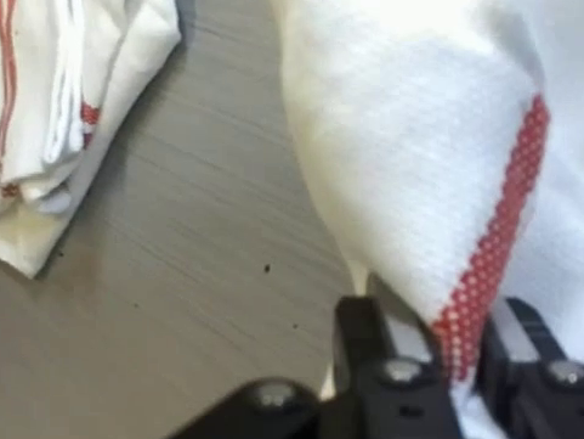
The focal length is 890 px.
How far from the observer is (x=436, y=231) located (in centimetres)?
14.3

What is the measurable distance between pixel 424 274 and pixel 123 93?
0.891 ft

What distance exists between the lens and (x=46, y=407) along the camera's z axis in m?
0.517

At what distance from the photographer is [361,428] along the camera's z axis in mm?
119

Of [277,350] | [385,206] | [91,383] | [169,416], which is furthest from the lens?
[91,383]

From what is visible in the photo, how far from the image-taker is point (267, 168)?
336 millimetres

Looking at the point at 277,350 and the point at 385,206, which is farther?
the point at 277,350

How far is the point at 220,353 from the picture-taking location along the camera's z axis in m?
0.374

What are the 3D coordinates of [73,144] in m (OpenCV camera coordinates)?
(-0.098, -0.034, 0.399)

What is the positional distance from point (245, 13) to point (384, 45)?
0.661ft

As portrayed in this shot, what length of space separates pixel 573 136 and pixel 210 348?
9.54 inches

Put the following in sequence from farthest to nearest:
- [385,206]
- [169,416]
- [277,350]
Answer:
[169,416] > [277,350] > [385,206]

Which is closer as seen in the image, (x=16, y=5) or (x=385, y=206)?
(x=385, y=206)

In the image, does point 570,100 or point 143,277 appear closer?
point 570,100

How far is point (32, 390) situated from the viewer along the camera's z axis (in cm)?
52.9

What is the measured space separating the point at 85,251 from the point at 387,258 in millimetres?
332

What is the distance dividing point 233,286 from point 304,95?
220mm

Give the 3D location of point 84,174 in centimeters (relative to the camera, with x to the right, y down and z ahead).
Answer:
(-10.1, -2.2, 42.8)

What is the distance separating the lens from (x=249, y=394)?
12.0 centimetres

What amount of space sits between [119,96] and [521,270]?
10.55 inches

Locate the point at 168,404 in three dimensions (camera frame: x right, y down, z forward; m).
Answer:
(-0.058, 0.086, 0.412)

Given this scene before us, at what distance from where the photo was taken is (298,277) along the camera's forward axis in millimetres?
331

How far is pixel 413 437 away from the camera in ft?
0.357
